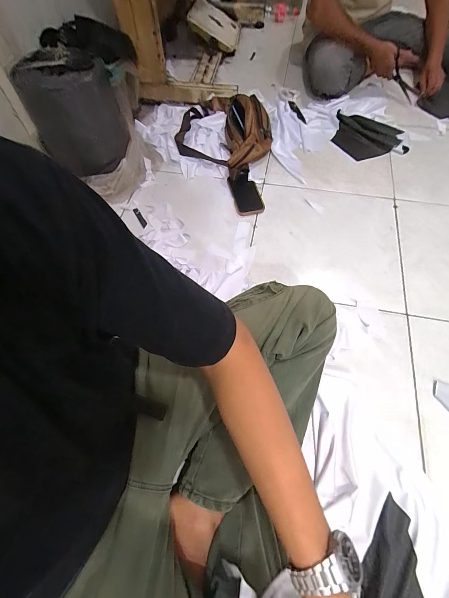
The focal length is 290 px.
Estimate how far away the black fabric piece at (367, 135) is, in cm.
100.2
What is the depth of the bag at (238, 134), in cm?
99.0
